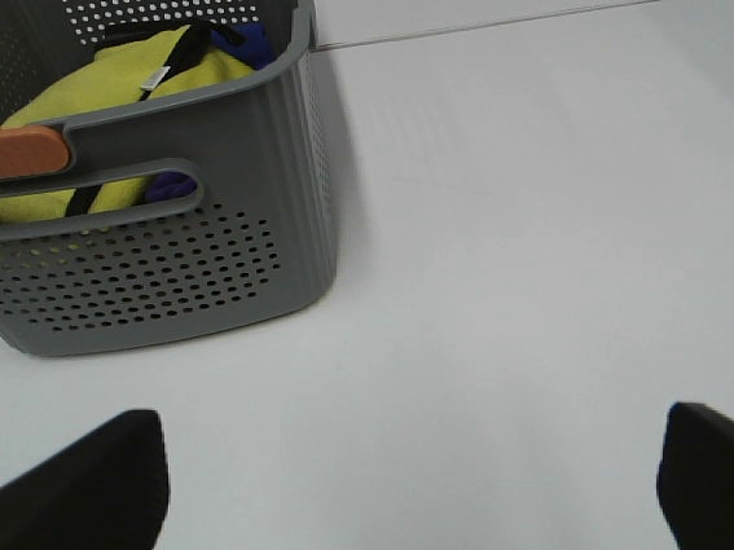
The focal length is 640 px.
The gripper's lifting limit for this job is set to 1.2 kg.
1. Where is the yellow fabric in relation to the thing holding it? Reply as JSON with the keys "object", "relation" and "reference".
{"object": "yellow fabric", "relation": "in", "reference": "grey basket"}
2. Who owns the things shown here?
I can't tell from a photo who owns them.
3. how far left or right do the fingers have to go to be in line with the basket at (194, 259)
(in centimeters) Use signs: + is left.
12.6
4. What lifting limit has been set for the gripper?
The gripper's lifting limit is set to 1.2 kg.
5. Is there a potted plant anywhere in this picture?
No, there isn't.
